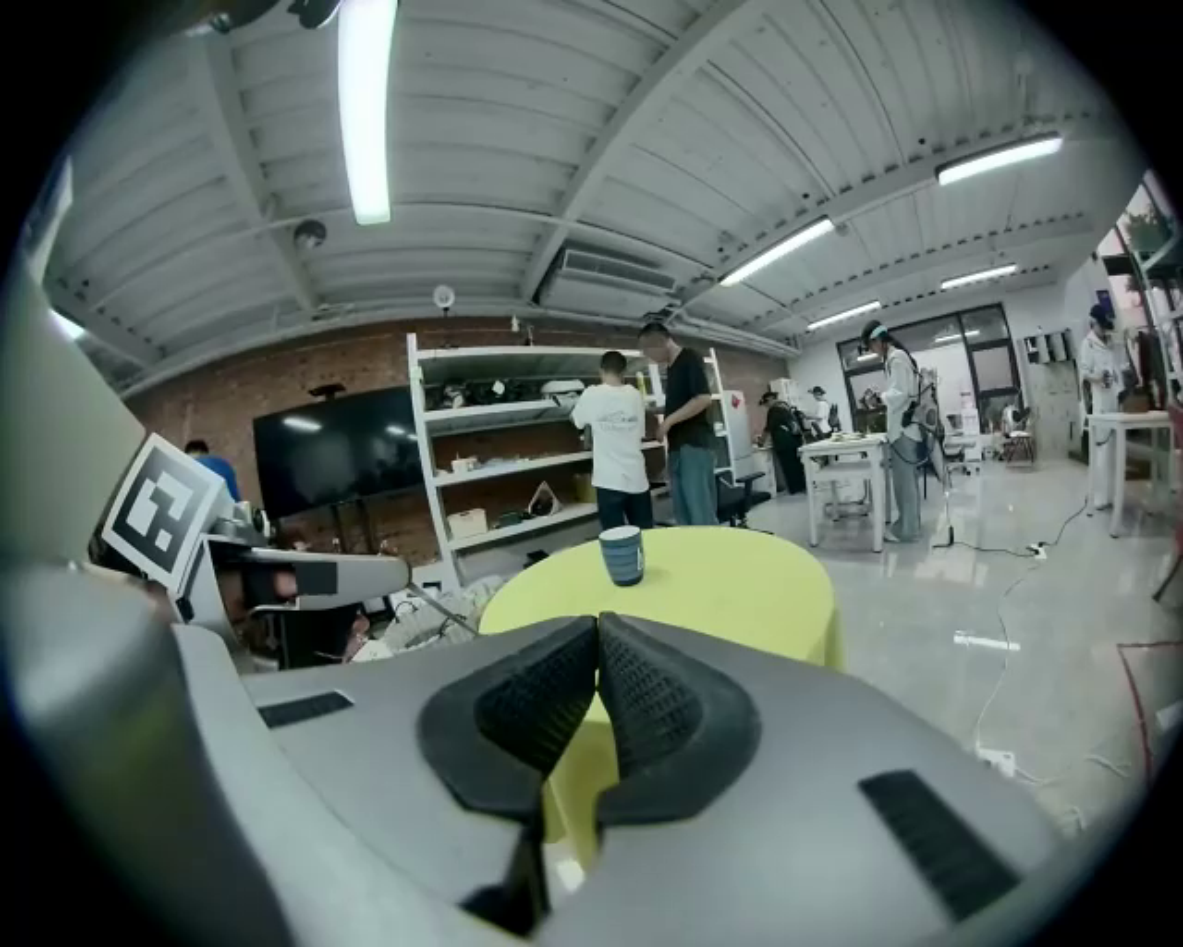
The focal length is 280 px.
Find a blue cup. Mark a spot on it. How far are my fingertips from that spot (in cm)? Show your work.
Where the fingertips would meet: pixel (577, 606), depth ≈ 10.7 cm
Blue cup: pixel (621, 548), depth ≈ 60.7 cm
Forward = object depth − fingertip depth = 60.7 − 10.7 = 50.0 cm
Right of the fingertips ≈ 6.6 cm
Down from the fingertips ≈ 11.1 cm
Straight-line distance = √(forward² + right² + down²) = √(50.0² + 6.6² + 11.1²) = 51.6 cm
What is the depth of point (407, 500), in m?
2.685
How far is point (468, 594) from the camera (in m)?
2.111
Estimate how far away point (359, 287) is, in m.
2.364
